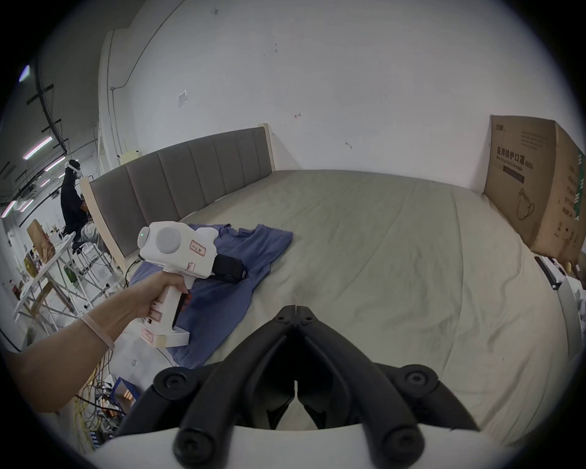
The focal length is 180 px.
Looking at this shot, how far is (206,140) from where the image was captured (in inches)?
29.72

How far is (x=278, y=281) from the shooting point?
0.35 metres

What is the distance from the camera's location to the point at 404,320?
0.23m

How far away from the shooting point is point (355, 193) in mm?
690

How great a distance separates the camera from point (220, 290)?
33.4cm

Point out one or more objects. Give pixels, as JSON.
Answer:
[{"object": "person", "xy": [71, 203]}, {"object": "large cardboard box", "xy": [536, 193]}]

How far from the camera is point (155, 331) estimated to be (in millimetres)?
178

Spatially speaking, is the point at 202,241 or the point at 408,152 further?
the point at 408,152

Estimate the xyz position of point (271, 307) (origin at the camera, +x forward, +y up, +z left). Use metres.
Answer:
(0.293, -0.129, 0.038)

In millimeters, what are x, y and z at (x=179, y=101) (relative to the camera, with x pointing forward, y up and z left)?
(1368, 1542, 1319)

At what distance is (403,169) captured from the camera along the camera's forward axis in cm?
87.0

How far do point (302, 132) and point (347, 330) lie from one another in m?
1.18

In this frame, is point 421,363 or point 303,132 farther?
point 303,132

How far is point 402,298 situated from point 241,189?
0.95m

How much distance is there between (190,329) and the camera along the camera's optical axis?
0.839 feet

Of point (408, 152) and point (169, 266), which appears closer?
point (169, 266)

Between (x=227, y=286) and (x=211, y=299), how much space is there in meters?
0.04

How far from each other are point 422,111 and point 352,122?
1.409 feet
